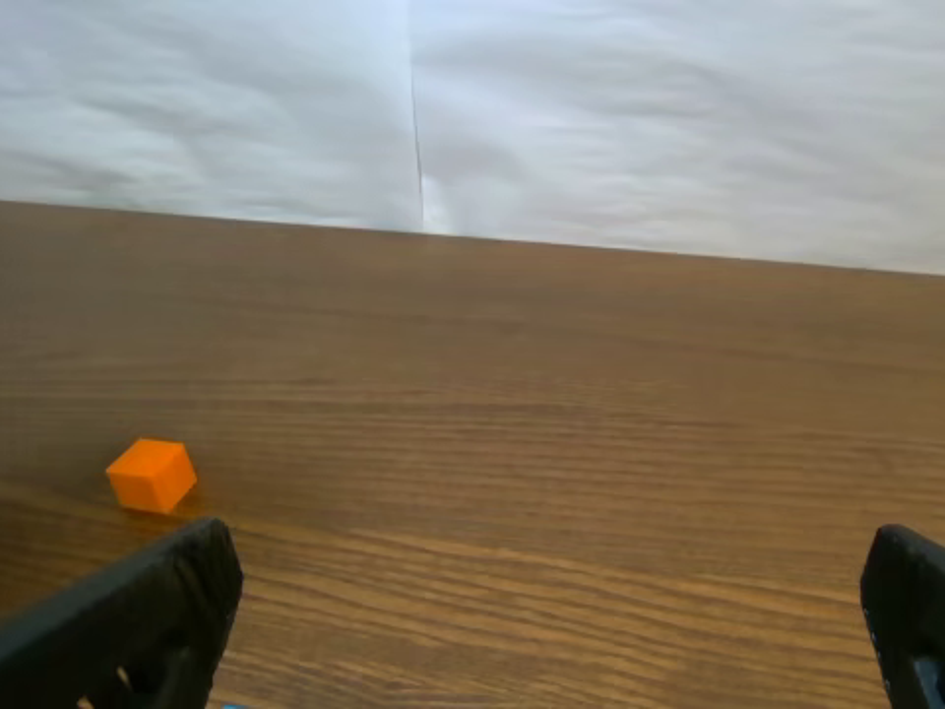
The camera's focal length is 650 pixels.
Question: What's the orange cube's width?
Answer: 0.042 m

Question: What is the depth value of the orange cube?
Answer: 0.323 m

